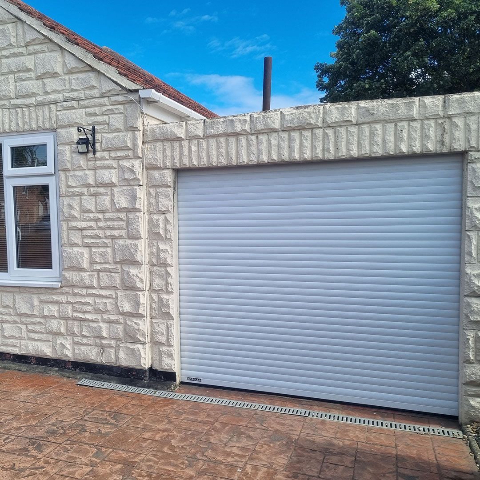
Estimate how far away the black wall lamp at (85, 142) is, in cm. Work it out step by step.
Edge pixels: (92, 125), (93, 155)
Physical span ~ 37.3 cm
Span in the image = sqrt((93 - 92)**2 + (155 - 125)**2) = 30 px
Focal length ~ 420 px
Distance from the camera = focal length * physical span / span in the image = 420 * 37.3 / 30 = 522.2 cm
